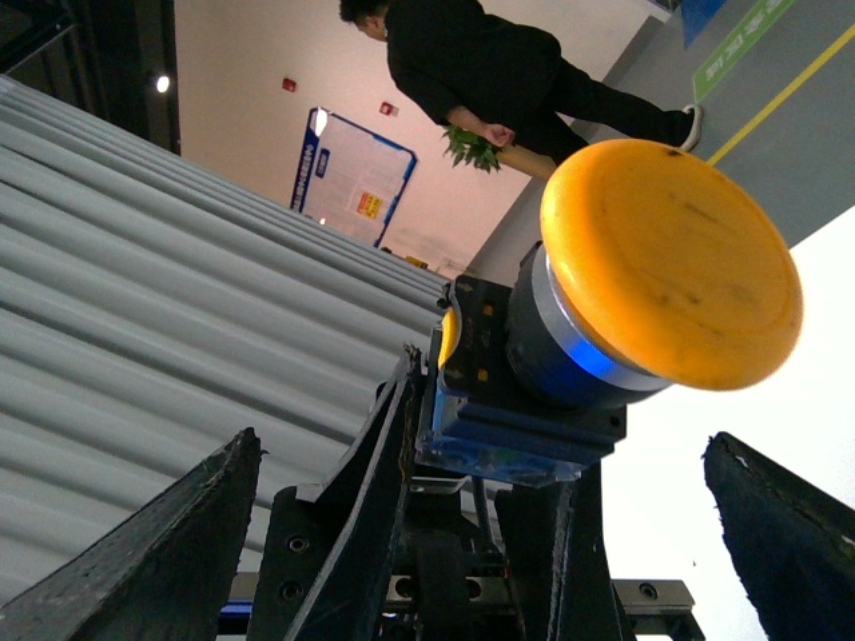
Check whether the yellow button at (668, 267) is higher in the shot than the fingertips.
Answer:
yes
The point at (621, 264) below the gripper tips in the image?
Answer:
no
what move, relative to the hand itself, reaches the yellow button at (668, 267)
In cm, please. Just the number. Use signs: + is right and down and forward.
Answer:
[2.0, -4.5, -1.9]
